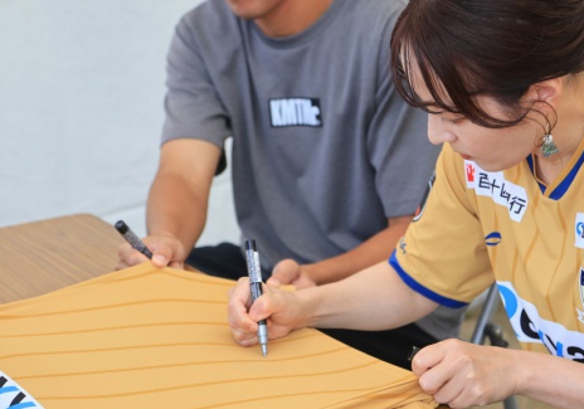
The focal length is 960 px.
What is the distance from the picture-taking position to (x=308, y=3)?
6.62 feet

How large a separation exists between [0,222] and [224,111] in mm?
854

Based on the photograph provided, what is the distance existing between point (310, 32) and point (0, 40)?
906 millimetres

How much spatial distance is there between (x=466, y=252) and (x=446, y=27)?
17.3 inches

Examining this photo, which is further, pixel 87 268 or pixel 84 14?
pixel 84 14

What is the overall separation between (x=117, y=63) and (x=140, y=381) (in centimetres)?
167

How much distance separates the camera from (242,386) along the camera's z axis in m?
1.16

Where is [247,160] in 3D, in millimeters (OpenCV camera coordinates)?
(-100, -99, 2165)

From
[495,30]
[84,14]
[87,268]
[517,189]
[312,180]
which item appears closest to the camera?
[495,30]

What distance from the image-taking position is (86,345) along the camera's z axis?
1.26m

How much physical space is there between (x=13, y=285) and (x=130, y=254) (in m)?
0.19

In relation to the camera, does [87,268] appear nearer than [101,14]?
Yes

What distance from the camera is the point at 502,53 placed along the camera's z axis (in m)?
1.12

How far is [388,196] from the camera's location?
1937mm

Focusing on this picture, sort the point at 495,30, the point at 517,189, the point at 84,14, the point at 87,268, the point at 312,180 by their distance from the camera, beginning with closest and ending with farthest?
the point at 495,30, the point at 517,189, the point at 87,268, the point at 312,180, the point at 84,14

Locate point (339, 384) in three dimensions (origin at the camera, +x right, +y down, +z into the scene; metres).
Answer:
(0.06, 0.22, 1.17)

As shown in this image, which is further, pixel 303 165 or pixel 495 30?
pixel 303 165

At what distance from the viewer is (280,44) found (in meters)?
2.05

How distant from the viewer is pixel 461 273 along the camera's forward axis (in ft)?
4.87

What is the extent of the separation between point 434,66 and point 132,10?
1673 millimetres

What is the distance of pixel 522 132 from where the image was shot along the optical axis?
1.19 metres

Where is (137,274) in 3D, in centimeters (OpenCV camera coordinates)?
(-24, 11, 150)

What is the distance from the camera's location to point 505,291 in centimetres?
141
